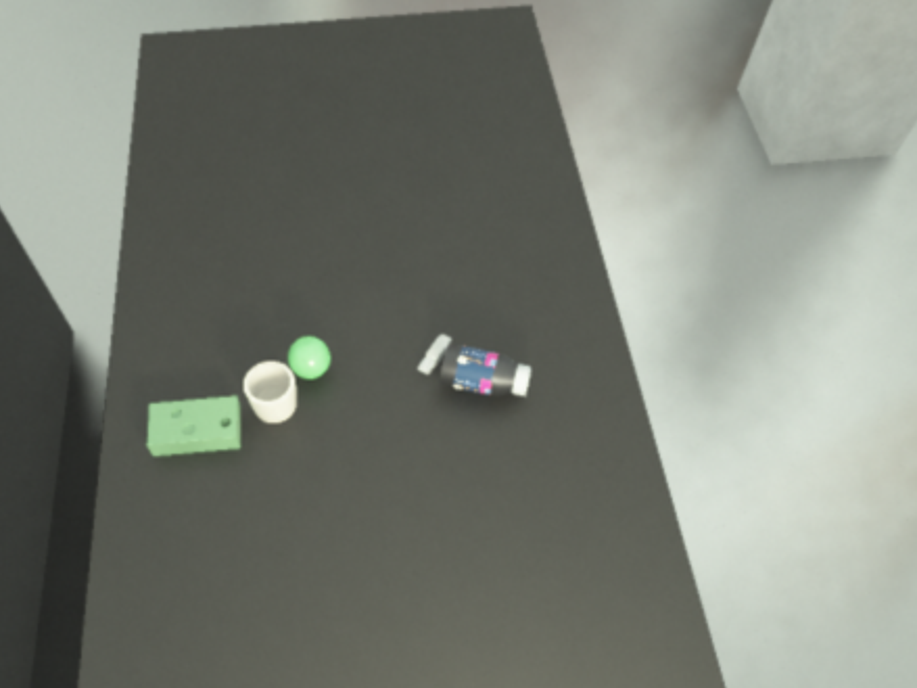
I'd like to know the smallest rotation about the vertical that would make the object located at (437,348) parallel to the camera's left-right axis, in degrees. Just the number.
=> 60
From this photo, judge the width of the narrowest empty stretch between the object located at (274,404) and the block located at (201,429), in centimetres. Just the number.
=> 1.2
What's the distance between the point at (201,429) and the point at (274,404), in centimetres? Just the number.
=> 7.8
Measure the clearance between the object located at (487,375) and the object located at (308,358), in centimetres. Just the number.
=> 11.8
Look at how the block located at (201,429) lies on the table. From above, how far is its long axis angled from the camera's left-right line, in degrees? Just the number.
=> 8
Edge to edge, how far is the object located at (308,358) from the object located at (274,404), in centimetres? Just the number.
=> 1.1
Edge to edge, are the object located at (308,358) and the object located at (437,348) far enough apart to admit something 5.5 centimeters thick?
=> Yes.
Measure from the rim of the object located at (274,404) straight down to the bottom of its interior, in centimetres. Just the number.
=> 3.6
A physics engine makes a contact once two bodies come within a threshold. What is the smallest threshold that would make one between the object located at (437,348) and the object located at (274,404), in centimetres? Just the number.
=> 13.2
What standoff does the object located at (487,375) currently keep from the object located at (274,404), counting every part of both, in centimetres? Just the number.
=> 14.7
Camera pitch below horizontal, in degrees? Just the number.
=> 56
